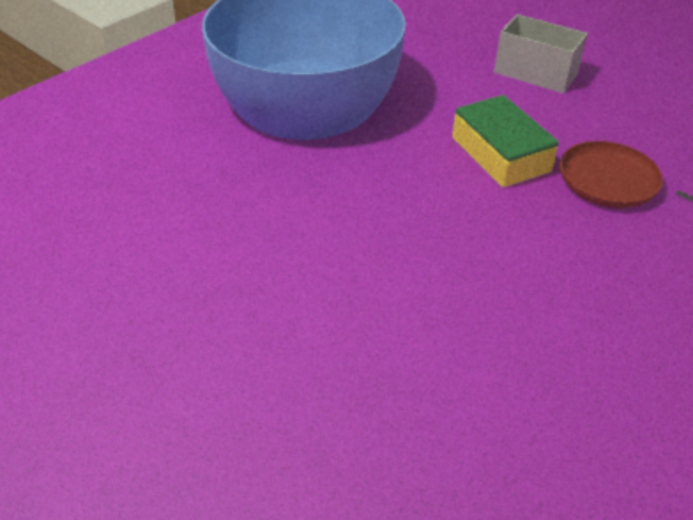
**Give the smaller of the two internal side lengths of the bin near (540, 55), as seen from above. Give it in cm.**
4.5

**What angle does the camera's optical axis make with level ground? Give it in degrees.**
45

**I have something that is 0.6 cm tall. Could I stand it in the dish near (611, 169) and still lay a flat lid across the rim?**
Yes

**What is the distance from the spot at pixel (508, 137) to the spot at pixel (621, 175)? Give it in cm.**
11.5

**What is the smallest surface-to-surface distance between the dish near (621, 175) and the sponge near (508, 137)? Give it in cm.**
0.5

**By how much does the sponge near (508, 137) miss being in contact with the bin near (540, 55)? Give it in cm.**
9.3

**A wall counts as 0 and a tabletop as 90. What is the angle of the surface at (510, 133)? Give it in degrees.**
90

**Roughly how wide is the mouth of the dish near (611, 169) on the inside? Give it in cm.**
8.9

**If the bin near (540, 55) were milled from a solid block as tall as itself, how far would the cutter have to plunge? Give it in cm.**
4.9

